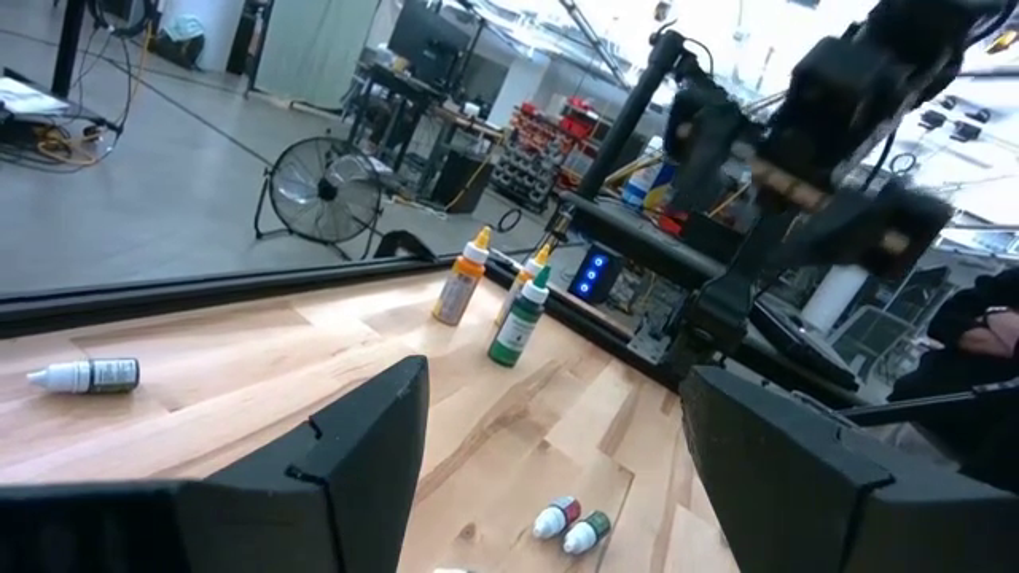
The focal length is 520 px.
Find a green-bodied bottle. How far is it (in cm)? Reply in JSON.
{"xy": [529, 303], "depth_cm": 56.3}
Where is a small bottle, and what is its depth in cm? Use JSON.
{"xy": [86, 376], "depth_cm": 29.7}
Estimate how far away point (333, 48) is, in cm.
432.8
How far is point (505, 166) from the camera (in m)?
4.353
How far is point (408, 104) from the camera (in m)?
3.547
